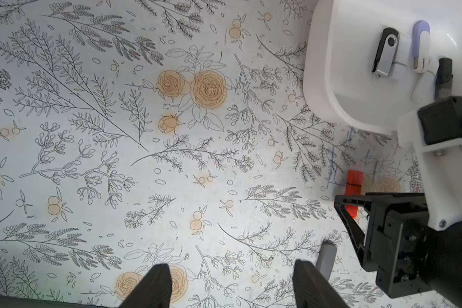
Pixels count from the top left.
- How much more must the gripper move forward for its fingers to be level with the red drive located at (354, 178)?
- The red drive located at (354, 178) is 16.7 centimeters ahead.
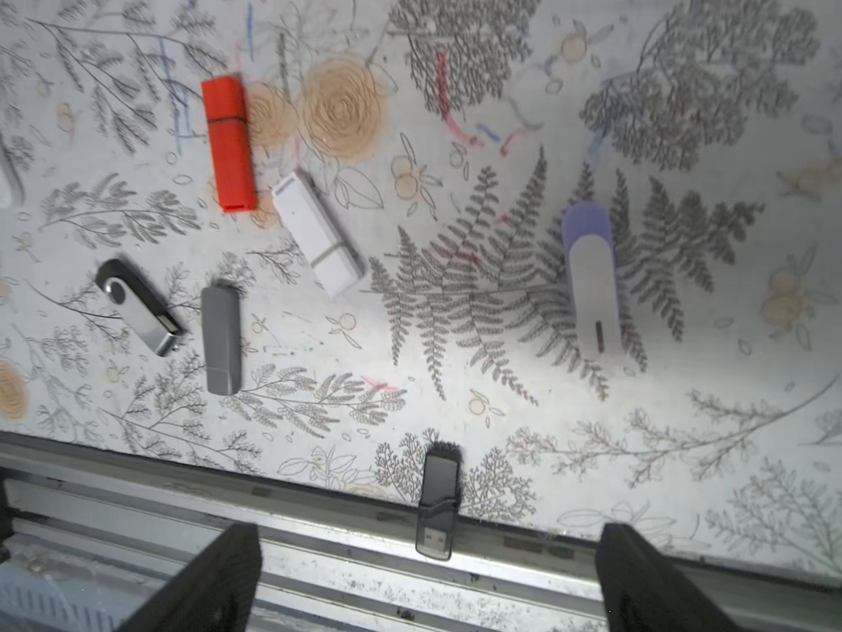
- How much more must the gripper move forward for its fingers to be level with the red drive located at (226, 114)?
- The red drive located at (226, 114) is 14.0 centimeters ahead.
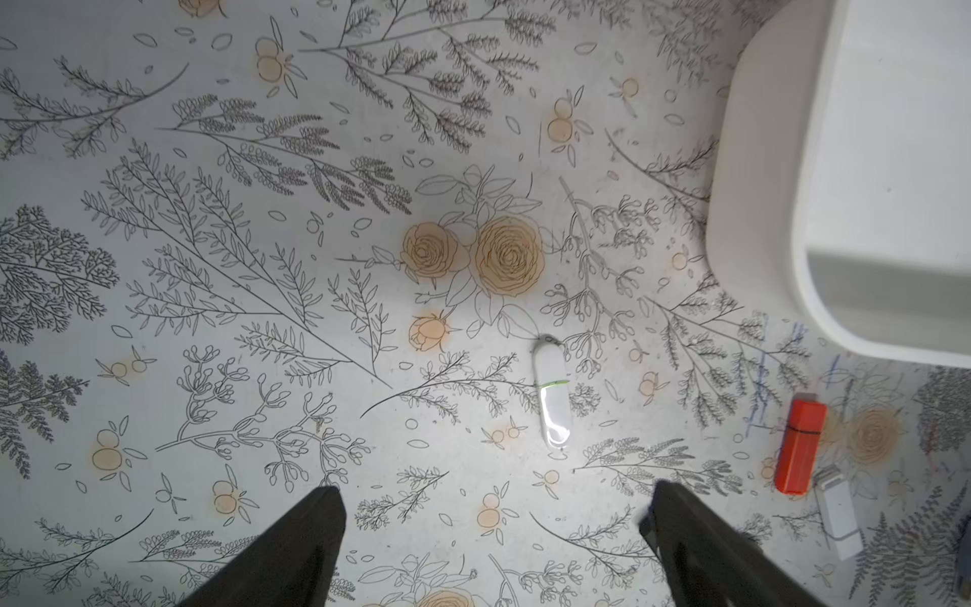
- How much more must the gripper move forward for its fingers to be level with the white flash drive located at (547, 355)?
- The white flash drive located at (547, 355) is 8.6 centimeters ahead.
